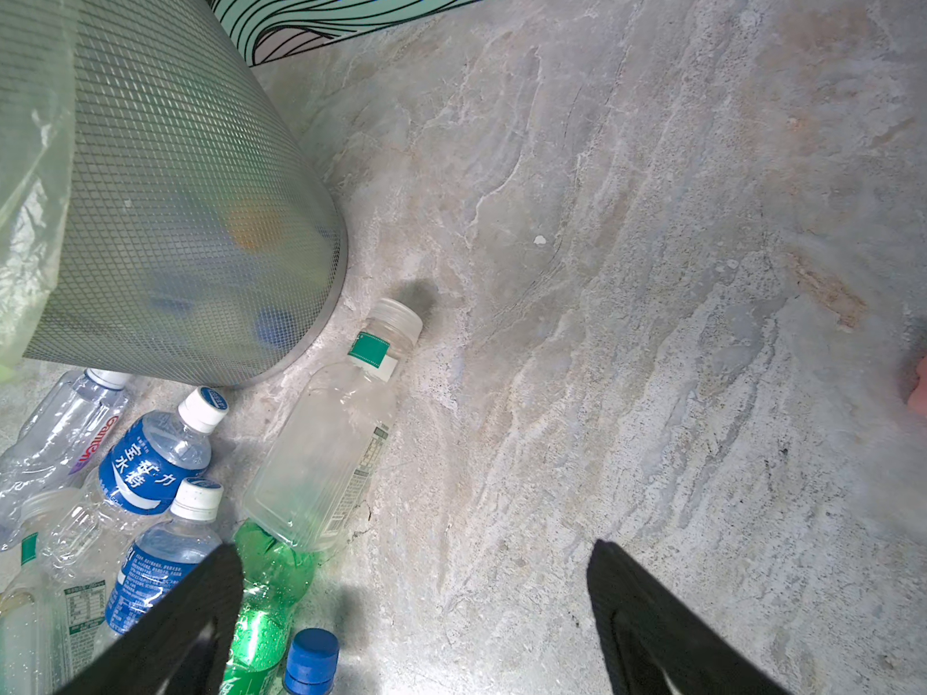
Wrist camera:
On the wrist cam picture, the green bottle seen at 279,570 is away from where the fingers aim, vertically, by 0.144 m down.
On the wrist cam picture, the blue cap seen at 314,650 is away from where the fingers aim, vertically, by 0.173 m down.
Counting only the direction the gripper points, the green bottle seen at 279,570 is ahead of the jaw tips by 0.099 m.
The sideways correction needed to align the end effector with the blue cap seen at 314,650 is 0.057 m left.
